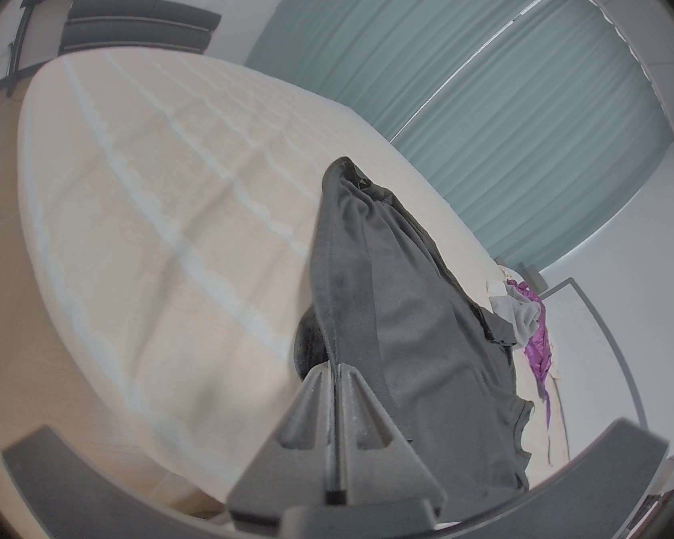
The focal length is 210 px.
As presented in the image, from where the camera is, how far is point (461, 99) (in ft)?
3.428

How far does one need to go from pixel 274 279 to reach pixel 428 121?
168.4cm

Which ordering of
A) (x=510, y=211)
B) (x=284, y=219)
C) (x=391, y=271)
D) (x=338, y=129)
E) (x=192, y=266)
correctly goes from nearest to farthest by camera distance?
(x=192, y=266) → (x=284, y=219) → (x=391, y=271) → (x=338, y=129) → (x=510, y=211)

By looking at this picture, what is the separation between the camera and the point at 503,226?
1396mm

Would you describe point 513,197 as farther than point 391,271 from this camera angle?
Yes

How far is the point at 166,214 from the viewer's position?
0.113m

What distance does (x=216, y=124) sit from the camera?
192 millimetres

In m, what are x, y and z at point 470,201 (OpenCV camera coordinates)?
(1.042, -0.528, 1.404)

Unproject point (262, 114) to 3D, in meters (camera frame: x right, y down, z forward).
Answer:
(-0.121, -0.251, 0.276)

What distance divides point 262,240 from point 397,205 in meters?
0.257

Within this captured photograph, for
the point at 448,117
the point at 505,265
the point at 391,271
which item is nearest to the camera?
the point at 391,271

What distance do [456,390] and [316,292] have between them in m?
0.177

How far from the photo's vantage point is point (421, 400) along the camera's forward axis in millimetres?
147

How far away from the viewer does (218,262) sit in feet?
0.395

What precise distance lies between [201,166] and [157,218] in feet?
0.236

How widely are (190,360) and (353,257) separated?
0.145 m

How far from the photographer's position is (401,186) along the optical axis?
53.7 cm

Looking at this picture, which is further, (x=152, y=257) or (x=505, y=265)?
(x=505, y=265)

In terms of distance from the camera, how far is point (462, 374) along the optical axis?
195 mm

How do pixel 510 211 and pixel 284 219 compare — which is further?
pixel 510 211

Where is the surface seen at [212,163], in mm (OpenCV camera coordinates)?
(-115, -97, 160)

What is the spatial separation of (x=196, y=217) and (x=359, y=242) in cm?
14.6

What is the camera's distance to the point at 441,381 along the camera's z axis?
17.2cm
